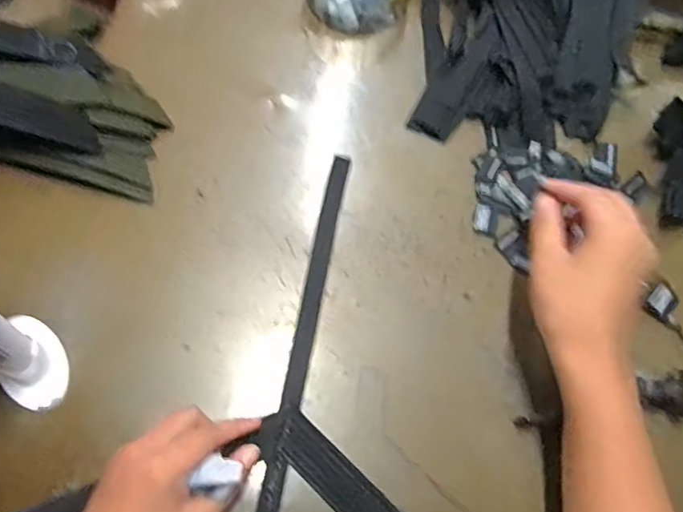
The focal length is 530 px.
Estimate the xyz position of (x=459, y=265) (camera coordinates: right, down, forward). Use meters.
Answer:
(0.093, 0.010, 0.440)

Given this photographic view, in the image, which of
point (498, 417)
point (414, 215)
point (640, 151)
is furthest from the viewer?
point (640, 151)

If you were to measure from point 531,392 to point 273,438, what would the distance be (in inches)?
7.69

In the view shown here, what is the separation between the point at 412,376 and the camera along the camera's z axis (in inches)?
15.64

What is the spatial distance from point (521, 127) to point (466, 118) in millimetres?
47

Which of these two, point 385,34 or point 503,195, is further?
point 385,34

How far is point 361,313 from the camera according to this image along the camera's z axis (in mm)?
408

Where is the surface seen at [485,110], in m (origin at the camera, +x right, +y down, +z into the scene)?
(0.123, -0.125, 0.494)

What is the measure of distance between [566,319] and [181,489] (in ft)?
0.844

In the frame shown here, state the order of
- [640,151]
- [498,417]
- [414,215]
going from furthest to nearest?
[640,151]
[414,215]
[498,417]

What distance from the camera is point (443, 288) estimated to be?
42.9 centimetres

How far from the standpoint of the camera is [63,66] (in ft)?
1.342

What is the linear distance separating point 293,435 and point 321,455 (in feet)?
0.079

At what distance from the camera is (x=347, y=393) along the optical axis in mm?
385

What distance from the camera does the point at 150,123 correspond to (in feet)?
1.475

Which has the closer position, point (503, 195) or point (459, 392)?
point (459, 392)

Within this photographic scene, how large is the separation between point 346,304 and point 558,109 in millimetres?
263

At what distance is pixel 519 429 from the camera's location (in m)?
0.386

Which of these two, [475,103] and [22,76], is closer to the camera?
[22,76]

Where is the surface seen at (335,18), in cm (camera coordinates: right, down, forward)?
(-0.9, -22.1, 52.2)

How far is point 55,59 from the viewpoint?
0.409m

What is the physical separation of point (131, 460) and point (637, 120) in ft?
1.638

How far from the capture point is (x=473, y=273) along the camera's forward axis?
17.23 inches
